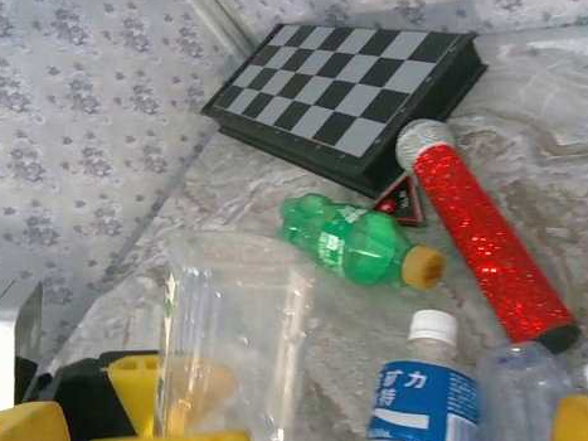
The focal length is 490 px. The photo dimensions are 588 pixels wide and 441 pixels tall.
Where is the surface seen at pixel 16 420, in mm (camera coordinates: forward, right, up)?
(81, -46, -33)

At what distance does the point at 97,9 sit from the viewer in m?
0.658

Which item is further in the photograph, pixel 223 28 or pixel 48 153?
pixel 223 28

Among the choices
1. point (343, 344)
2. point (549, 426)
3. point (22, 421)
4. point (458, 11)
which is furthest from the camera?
point (458, 11)

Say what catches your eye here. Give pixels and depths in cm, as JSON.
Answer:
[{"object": "checkerboard", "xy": [343, 86], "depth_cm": 54.1}, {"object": "blue-label bottle", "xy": [432, 402], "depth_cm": 27.0}]

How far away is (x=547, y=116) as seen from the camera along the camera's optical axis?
41.3cm

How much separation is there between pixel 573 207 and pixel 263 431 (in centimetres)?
28.0

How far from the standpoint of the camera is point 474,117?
1.512ft

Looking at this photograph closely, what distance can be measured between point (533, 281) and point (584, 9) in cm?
31.4

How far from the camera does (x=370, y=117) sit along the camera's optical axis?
1.576ft

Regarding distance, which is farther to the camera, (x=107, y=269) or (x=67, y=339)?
(x=107, y=269)

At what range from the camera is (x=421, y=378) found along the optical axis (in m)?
0.279

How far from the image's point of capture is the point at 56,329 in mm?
684

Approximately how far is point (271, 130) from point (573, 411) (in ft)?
1.691

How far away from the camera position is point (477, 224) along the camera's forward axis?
1.132 ft

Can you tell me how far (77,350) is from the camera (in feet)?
2.021

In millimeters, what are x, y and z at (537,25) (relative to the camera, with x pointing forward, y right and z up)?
(502, 250, 200)

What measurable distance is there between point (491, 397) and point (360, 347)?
13.2 cm
